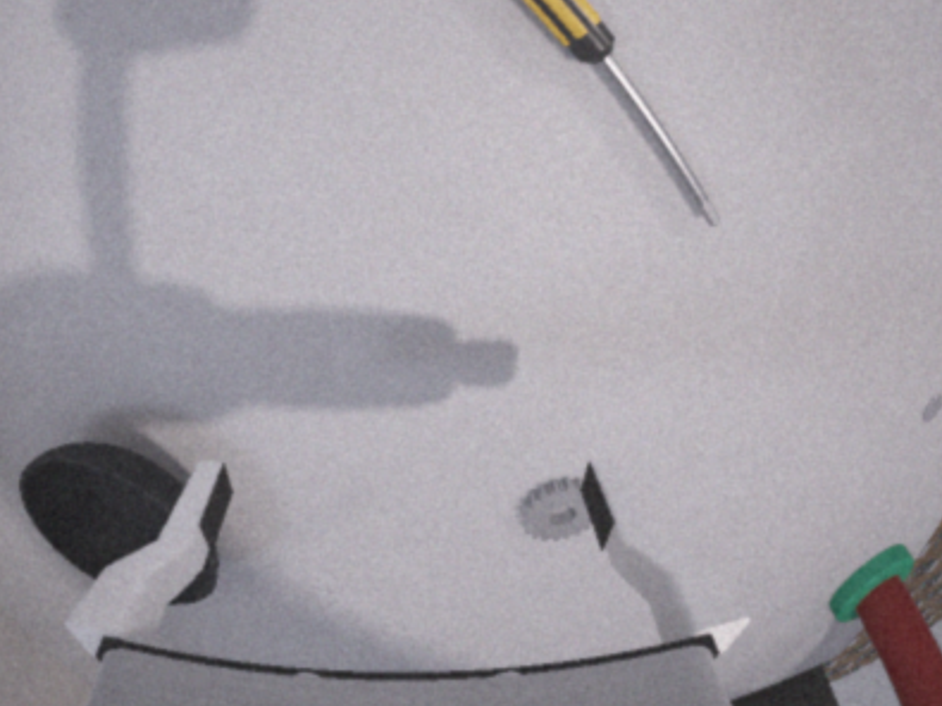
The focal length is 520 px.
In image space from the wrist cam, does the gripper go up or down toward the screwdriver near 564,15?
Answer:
That's a move up.
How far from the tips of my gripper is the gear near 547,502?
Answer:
That's about 10.8 centimetres.
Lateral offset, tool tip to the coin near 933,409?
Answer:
Approximately 32.9 centimetres to the right.
